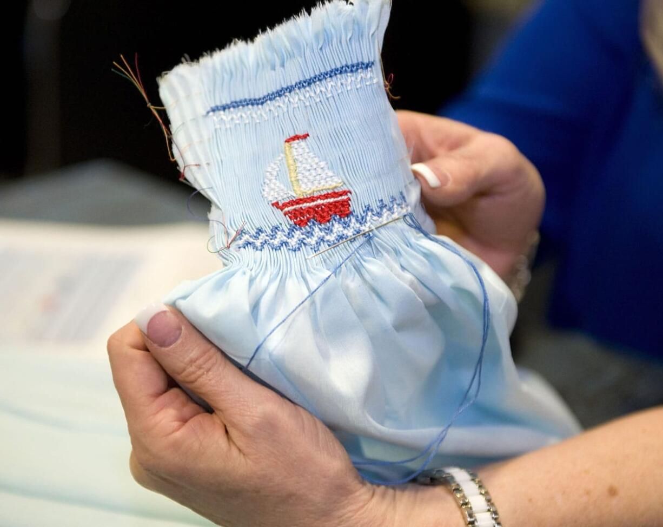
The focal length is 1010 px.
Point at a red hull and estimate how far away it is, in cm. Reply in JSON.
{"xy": [316, 208], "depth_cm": 38.6}
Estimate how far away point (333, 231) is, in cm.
38.7
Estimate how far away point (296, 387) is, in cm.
38.6
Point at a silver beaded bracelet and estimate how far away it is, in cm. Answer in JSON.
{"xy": [465, 494], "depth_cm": 41.8}
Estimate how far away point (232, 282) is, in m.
0.380
